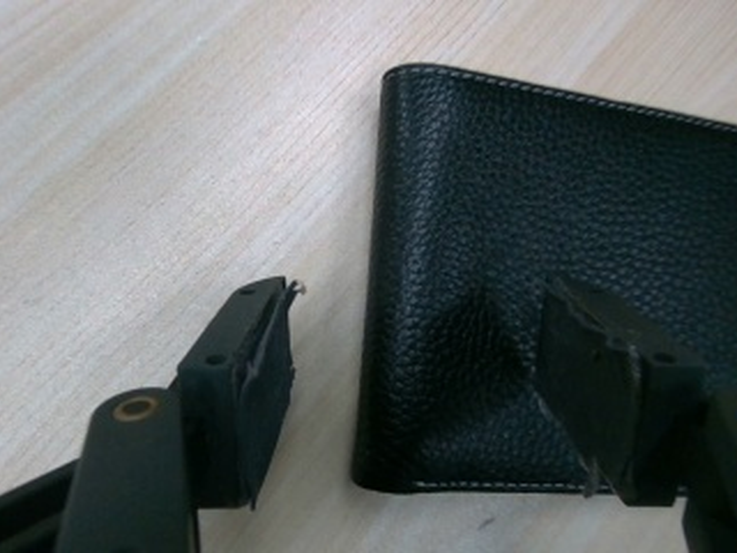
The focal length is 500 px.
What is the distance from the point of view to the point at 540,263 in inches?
4.91

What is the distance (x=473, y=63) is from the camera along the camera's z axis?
14.0cm

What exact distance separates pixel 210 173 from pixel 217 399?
73 mm

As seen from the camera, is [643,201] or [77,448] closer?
[77,448]

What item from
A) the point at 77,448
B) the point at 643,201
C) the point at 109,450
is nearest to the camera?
the point at 109,450

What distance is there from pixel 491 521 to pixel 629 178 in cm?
9.6

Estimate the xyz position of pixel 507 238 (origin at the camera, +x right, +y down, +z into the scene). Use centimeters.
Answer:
(3.5, -1.0, 12.5)

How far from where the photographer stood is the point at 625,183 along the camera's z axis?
133mm

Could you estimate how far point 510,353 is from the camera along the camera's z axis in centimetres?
11.1

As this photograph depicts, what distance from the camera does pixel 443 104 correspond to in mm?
126

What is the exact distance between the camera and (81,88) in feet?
0.404

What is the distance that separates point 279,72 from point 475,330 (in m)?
0.083

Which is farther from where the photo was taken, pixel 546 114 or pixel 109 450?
pixel 546 114

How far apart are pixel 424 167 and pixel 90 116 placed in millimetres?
83

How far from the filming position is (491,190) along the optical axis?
126 millimetres

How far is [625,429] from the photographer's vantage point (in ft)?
0.233

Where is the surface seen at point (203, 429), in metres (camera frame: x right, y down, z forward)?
(-0.023, 0.021, 0.069)
